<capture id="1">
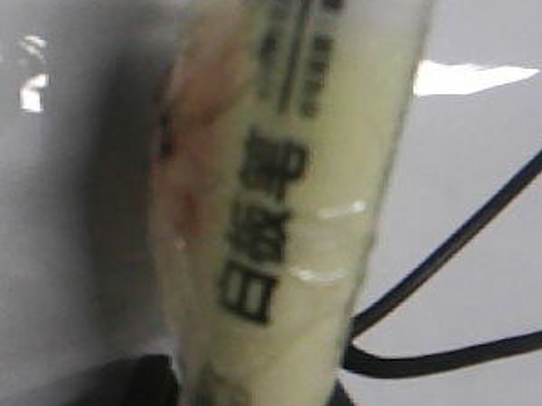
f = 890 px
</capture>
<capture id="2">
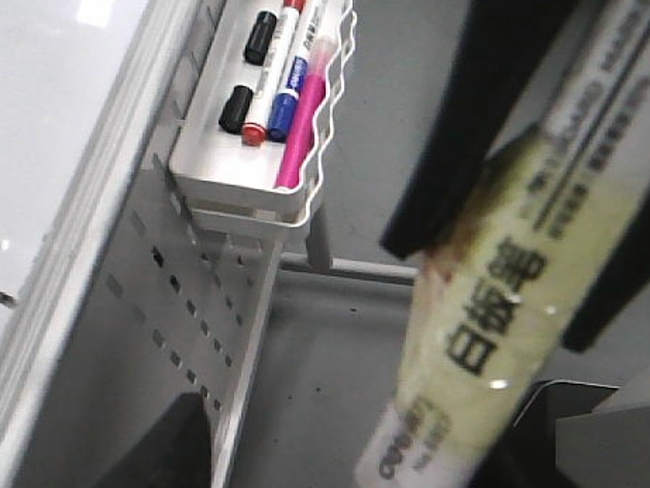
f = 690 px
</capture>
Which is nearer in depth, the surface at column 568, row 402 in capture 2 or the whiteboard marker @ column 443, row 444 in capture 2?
the whiteboard marker @ column 443, row 444 in capture 2
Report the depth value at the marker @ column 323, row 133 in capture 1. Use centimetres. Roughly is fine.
8 cm
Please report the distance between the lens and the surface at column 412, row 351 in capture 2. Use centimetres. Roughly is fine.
12 cm
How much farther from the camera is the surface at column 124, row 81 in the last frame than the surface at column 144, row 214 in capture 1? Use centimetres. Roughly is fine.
17 cm
